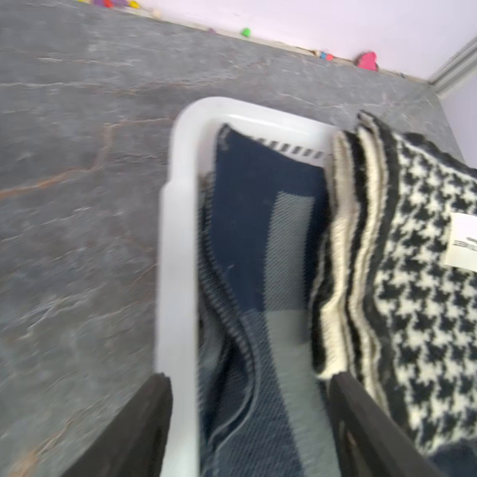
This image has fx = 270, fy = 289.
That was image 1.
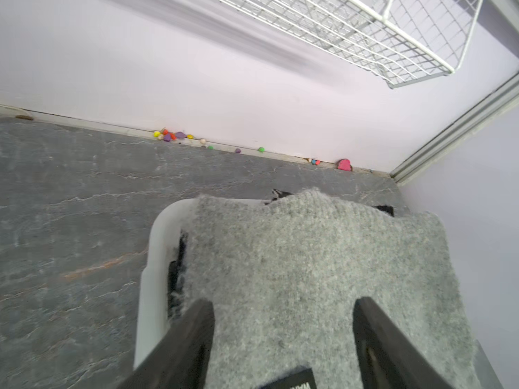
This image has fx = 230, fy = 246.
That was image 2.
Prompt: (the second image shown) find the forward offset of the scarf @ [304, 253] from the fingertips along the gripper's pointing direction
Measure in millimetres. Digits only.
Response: 97

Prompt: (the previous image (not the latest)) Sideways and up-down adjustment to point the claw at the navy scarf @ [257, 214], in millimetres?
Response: right: 9; up: 16

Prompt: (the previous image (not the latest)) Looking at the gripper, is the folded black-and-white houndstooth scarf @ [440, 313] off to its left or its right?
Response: right

